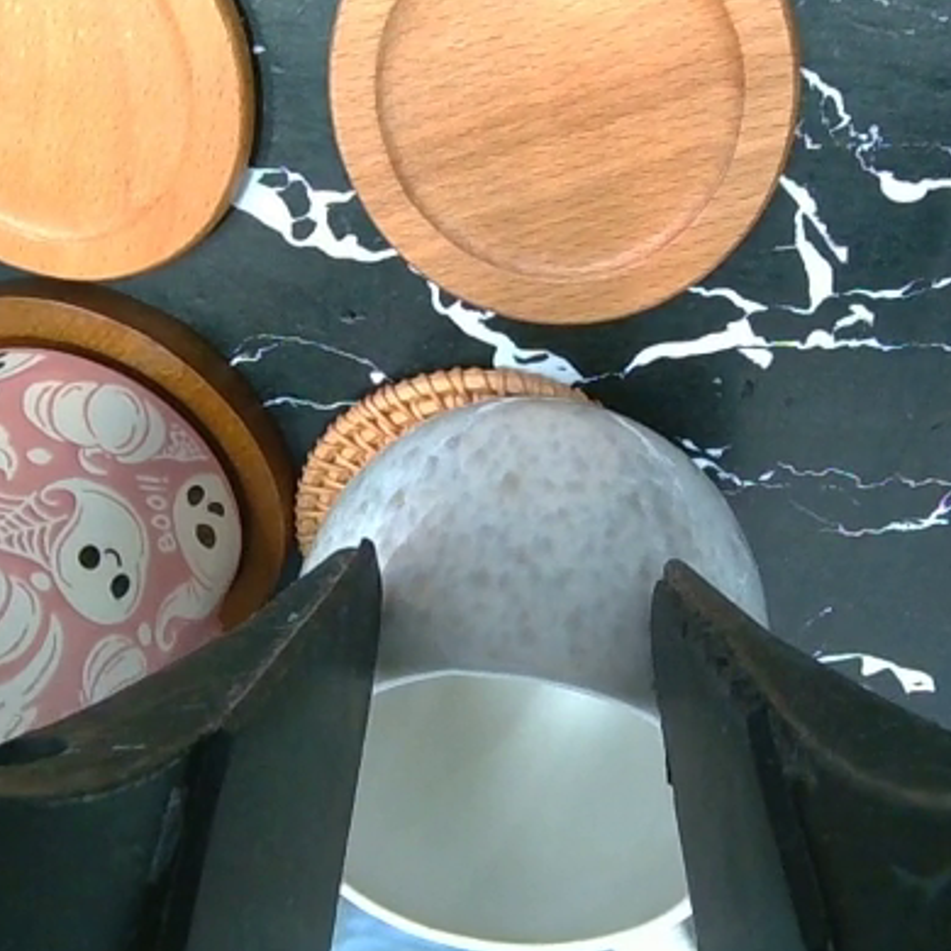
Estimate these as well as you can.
- If the camera photo were rotated 360 degrees, which side of the ghost mug at (57, 508) would the white mug at (527, 520) appear on: left or right?
- right
- To carry something from the ghost mug at (57, 508) over to the white mug at (527, 520), which direction in the camera image does the arm travel, left or right?
- right
